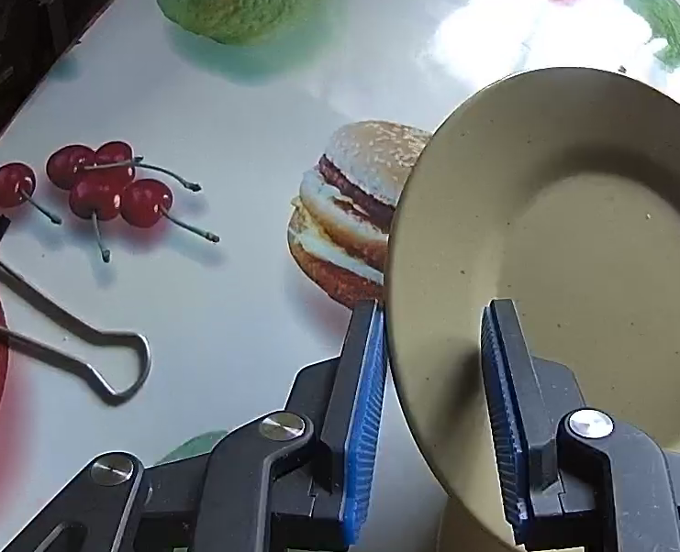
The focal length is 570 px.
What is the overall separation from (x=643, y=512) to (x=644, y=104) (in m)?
0.140

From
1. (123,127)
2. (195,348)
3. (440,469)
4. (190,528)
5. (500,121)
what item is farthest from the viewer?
(123,127)

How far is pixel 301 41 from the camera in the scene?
223 millimetres

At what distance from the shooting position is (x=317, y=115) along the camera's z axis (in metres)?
0.211

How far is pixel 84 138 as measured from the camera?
7.34 inches

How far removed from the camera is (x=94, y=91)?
0.636 feet

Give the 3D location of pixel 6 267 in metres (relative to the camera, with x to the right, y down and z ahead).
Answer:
(-0.110, 0.002, 0.162)

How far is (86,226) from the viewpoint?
176mm

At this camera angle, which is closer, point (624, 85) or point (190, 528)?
point (190, 528)

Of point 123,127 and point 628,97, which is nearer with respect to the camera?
point 628,97

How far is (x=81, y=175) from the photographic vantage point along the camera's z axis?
7.16 inches

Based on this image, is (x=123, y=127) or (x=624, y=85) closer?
(x=624, y=85)

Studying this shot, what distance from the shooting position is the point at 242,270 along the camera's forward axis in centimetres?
18.3

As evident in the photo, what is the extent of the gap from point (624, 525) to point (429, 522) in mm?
114

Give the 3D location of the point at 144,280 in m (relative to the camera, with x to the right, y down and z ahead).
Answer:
(-0.063, 0.003, 0.175)

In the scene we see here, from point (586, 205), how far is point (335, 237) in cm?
8.5

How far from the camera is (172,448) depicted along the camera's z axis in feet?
0.518

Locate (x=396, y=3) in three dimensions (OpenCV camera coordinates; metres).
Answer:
(0.025, -0.129, 0.244)

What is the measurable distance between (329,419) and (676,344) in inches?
4.52

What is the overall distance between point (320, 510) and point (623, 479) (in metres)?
0.041

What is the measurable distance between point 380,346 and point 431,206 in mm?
37

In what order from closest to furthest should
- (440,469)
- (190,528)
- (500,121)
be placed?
(190,528) < (440,469) < (500,121)

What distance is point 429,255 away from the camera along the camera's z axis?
127 millimetres
